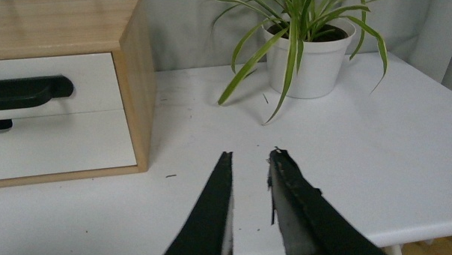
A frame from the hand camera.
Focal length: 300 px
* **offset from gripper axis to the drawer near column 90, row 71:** Left by 0.154 meters / down by 0.088 meters.
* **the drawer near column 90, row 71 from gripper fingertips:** 0.297 meters.
